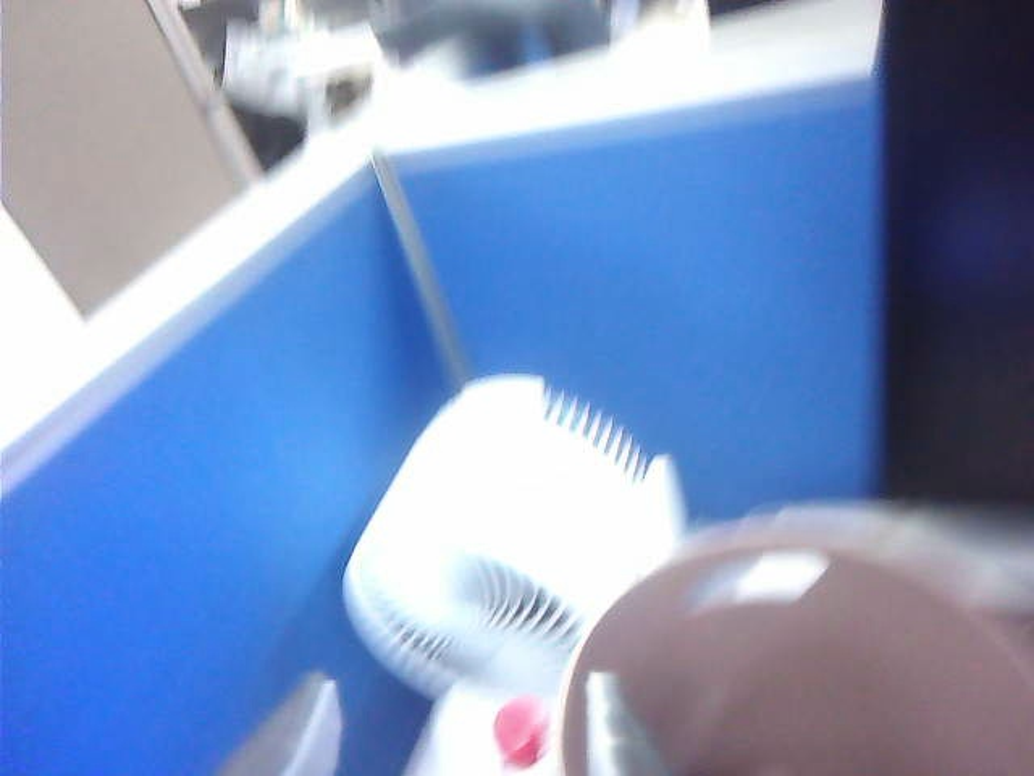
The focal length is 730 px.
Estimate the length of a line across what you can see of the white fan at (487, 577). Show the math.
True size ≈ 29.6 cm
Edge pixels: (413, 686), (600, 413)
Apparent size = √((600 - 413)² + (686 - 413)²) = 331 px
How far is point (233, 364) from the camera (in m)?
0.47
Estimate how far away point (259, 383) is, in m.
0.49
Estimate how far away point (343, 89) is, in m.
2.99
